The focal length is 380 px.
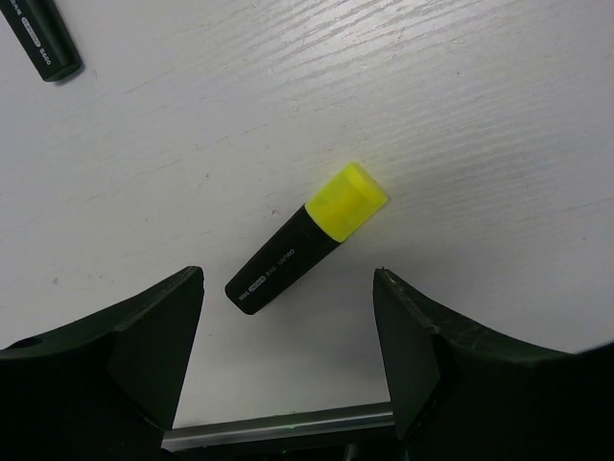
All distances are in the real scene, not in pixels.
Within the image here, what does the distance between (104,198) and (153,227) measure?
0.118 feet

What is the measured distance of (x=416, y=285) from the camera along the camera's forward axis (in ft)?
0.662

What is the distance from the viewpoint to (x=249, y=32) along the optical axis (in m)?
0.179

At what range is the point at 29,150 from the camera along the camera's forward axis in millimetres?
229

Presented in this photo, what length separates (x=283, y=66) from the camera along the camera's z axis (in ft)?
0.593

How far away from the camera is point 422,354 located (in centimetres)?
8.8

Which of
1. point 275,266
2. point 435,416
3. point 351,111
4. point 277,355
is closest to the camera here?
point 435,416

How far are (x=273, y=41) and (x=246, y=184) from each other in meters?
0.072

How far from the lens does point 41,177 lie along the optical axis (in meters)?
0.233

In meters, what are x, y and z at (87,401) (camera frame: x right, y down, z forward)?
(-0.041, 0.032, 0.071)

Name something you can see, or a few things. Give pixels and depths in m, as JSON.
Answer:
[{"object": "yellow highlighter", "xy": [307, 240], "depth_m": 0.191}, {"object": "tabletop", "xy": [480, 115], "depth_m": 0.169}]

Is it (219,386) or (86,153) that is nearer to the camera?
(86,153)

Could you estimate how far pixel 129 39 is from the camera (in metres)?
0.193

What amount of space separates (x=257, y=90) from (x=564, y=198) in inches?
6.08

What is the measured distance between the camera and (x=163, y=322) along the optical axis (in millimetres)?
109

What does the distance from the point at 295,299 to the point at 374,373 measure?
0.215 feet

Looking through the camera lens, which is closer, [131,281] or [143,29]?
[143,29]

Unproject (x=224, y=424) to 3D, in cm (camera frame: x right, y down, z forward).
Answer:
(-5.5, 13.7, 27.0)
